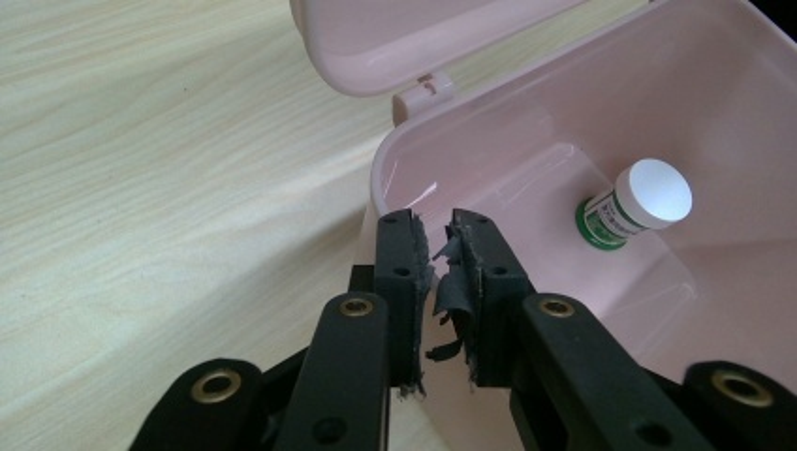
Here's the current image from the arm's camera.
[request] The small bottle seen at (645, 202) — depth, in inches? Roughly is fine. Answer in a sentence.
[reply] The estimated depth of the small bottle seen at (645, 202) from the camera is 9 inches.
